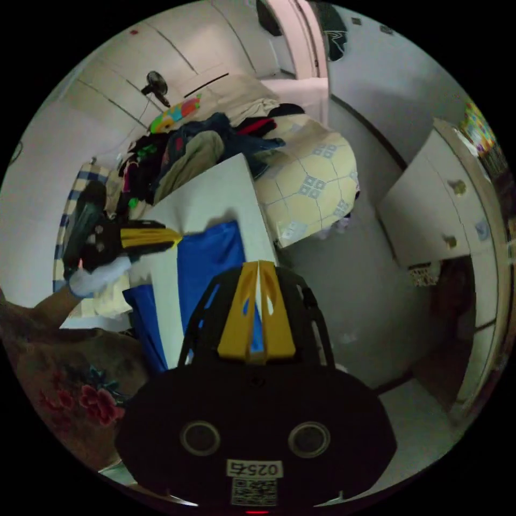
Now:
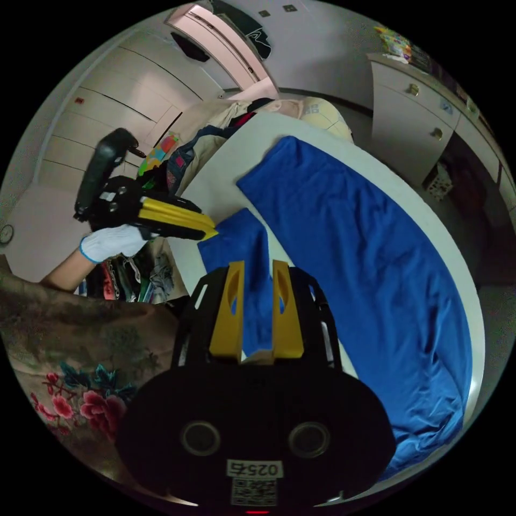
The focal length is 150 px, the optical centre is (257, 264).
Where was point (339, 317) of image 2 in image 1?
hidden
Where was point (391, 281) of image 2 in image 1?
hidden
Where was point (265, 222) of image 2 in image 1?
hidden
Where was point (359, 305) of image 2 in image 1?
hidden
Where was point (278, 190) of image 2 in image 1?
hidden
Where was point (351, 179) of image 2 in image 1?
hidden
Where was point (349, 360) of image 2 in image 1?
hidden
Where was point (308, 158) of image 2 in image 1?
hidden
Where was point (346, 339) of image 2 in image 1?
hidden
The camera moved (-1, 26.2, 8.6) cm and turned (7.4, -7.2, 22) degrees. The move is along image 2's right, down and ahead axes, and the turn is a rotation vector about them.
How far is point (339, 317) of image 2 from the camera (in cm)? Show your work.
Same point in image 1: hidden, so can't triangulate
Estimated depth ~ 21.6 cm
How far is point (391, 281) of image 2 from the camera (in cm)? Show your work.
Same point in image 1: hidden, so can't triangulate
Estimated depth ~ 18.2 cm
